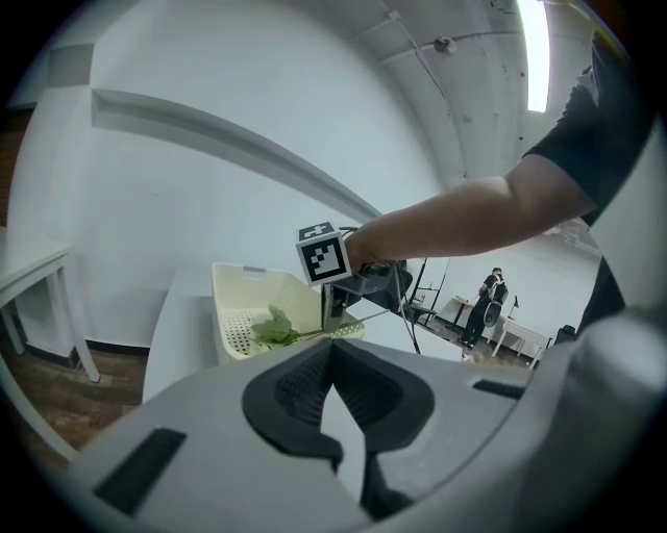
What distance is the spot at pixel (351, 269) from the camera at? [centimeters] 24.5 cm
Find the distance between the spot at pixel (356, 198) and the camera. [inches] 51.6 in
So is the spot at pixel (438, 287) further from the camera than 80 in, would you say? yes
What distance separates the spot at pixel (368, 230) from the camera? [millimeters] 234 mm
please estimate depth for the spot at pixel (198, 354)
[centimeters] 24.1 cm
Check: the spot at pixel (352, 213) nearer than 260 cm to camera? yes
